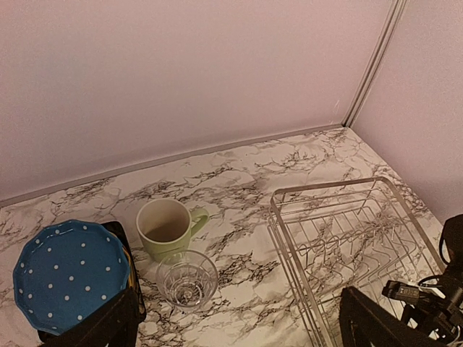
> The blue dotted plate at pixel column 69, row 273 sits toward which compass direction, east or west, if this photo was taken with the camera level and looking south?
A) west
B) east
B
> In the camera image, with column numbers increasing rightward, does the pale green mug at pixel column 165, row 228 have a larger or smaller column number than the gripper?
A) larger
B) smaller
B
